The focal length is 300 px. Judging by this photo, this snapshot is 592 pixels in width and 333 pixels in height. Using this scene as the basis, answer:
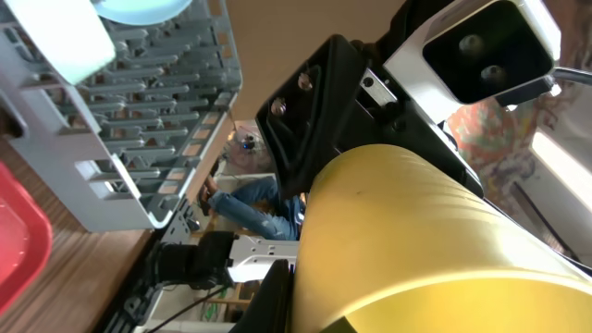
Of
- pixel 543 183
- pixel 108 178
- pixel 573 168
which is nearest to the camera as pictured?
pixel 108 178

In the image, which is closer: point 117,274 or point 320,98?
point 320,98

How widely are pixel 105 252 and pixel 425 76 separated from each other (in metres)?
0.47

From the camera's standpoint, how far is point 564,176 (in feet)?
7.74

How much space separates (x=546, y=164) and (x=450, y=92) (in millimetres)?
3116

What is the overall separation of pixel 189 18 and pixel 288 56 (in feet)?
0.89

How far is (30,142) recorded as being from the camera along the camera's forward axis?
30.7cm

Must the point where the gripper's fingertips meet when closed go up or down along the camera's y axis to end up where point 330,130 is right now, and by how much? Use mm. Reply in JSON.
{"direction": "up", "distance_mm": 49}

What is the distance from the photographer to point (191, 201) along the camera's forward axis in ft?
2.08

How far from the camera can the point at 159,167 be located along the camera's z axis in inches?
19.59

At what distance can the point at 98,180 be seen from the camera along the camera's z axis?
1.113 feet

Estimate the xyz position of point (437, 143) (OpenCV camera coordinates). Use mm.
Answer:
(79, -13, 166)

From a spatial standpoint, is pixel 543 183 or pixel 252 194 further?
pixel 543 183

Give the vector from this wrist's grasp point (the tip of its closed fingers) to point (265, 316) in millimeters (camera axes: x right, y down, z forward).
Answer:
(-5, -4, -36)

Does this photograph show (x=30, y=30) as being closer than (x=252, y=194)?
Yes

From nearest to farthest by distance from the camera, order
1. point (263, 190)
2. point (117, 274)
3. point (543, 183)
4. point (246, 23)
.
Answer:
point (117, 274)
point (246, 23)
point (263, 190)
point (543, 183)

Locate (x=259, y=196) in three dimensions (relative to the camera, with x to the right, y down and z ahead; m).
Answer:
(-0.242, 0.192, 1.990)

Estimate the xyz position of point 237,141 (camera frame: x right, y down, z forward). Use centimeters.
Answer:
(-53.6, -23.2, 273.9)

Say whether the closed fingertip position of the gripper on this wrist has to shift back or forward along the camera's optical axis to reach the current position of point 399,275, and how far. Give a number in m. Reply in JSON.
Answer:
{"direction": "back", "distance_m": 0.042}

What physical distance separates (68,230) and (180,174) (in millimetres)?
172

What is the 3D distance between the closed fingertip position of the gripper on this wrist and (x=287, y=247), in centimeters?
39.2

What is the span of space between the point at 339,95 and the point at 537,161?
343.9cm

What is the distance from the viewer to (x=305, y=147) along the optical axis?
5.35 inches

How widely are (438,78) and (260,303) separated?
0.472 ft

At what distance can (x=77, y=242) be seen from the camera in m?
0.38

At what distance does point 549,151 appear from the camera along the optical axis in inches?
97.45

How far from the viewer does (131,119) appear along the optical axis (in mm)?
457
